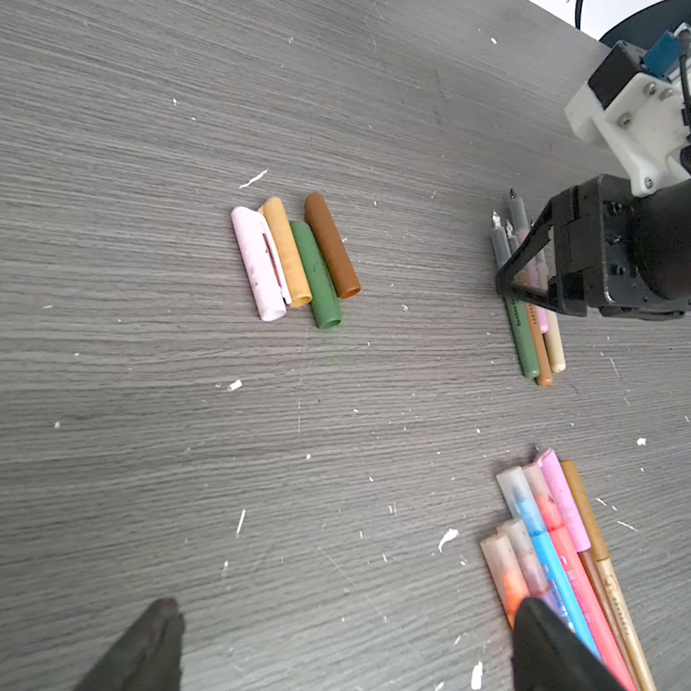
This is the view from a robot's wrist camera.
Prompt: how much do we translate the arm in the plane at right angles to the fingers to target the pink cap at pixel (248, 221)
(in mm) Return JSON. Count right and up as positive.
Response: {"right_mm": -47, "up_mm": 36}

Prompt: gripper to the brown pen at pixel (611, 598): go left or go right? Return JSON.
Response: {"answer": "right"}

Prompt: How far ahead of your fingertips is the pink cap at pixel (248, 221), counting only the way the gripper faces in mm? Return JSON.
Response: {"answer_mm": 191}

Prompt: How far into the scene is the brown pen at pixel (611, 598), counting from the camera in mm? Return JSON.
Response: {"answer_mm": 282}

